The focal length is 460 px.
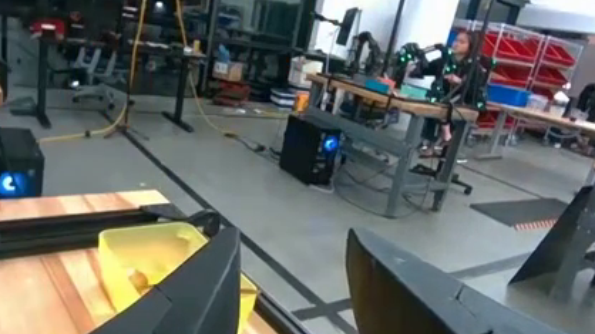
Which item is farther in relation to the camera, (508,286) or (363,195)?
(363,195)

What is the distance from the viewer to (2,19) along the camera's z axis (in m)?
4.11

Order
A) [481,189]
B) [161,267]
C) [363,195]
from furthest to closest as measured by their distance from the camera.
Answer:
[481,189] > [363,195] > [161,267]

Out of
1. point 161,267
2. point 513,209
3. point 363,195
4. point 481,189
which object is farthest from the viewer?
point 481,189

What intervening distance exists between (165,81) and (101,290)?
468.0 cm

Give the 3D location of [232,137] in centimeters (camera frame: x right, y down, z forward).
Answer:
(-66.0, -30.2, 464.4)

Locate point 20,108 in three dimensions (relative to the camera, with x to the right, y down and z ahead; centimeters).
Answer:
(-251.7, -53.2, 400.4)

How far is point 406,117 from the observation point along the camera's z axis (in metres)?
3.70

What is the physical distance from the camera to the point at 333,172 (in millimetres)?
3810

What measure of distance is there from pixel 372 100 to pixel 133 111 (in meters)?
2.64

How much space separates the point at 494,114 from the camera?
5.88 metres

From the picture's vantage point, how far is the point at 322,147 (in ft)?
12.12

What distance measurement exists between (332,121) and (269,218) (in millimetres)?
1154

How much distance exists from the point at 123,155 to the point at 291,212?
1.40 m

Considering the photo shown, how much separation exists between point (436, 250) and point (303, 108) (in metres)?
1.68

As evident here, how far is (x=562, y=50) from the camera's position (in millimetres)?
5589

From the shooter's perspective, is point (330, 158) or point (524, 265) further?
point (330, 158)

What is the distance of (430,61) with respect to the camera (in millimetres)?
3584

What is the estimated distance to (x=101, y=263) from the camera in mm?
540

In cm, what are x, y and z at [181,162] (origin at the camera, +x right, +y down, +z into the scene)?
(-93.3, -3.5, 365.0)

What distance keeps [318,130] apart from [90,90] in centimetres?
268.7

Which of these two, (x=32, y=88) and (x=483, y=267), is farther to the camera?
(x=32, y=88)

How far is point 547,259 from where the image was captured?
275.1cm
